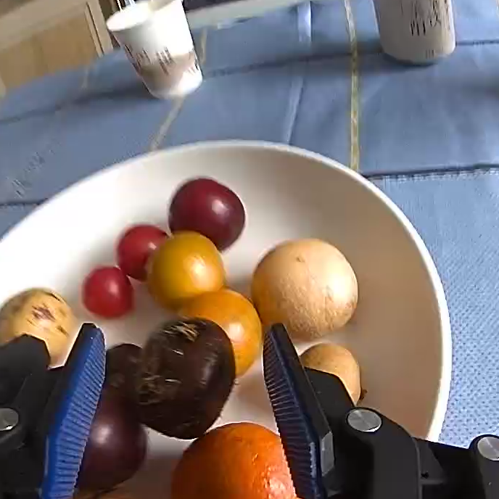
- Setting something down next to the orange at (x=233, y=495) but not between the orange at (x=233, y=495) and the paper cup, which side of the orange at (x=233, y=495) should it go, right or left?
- right
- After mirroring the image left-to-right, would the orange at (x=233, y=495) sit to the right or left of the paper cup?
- left
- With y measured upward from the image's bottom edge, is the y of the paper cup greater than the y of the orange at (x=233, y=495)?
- yes
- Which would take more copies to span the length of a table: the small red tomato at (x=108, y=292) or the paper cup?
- the small red tomato
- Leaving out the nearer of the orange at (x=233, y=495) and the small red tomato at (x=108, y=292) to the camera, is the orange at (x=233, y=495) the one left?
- no
